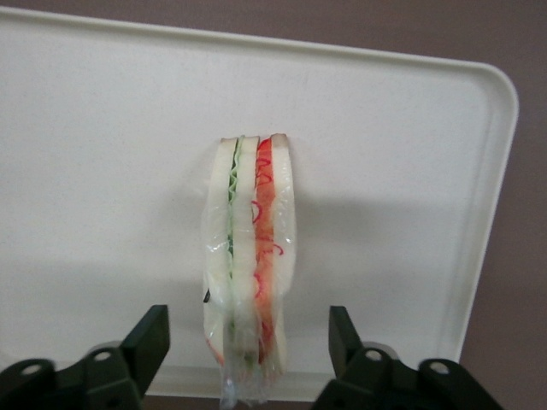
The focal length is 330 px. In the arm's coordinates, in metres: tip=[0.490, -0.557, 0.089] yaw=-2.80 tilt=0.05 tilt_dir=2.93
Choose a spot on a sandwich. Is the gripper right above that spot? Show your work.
Sandwich: pixel (249, 266)
Going straight down, the gripper lands at: (251, 312)
Error right in the image ~ -0.001 m
Error up in the image ~ 0.021 m
Image right, in the arm's axes = (cos(yaw), sin(yaw)) = (cos(-2.80), sin(-2.80)) = (-0.942, -0.335)
Image up, in the arm's axes = (-sin(yaw), cos(yaw)) = (0.335, -0.942)
Move = error right * image right + error up * image up = -0.001 * (-0.942, -0.335) + 0.021 * (0.335, -0.942) = (0.008, -0.019) m
Target = tip + move = (0.490, -0.557) + (0.008, -0.019) = (0.498, -0.576) m
Length of the move = sqrt(0.008**2 + (-0.019)**2) = 0.021 m
Lined up (within 0.02 m)? 0.021 >= 0.02, so no
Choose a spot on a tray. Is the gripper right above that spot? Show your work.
Tray: pixel (102, 129)
Going straight down, the gripper lands at: (251, 312)
Error right in the image ~ -0.100 m
Error up in the image ~ 0.094 m
Image right, in the arm's axes = (cos(yaw), sin(yaw)) = (cos(-2.80), sin(-2.80)) = (-0.942, -0.335)
Image up, in the arm's axes = (-sin(yaw), cos(yaw)) = (0.335, -0.942)
Move = error right * image right + error up * image up = -0.100 * (-0.942, -0.335) + 0.094 * (0.335, -0.942) = (0.126, -0.055) m
Target = tip + move = (0.490, -0.557) + (0.126, -0.055) = (0.616, -0.612) m
Length of the move = sqrt(0.126**2 + (-0.055)**2) = 0.137 m
Lined up (within 0.02 m)? 0.137 >= 0.02, so no
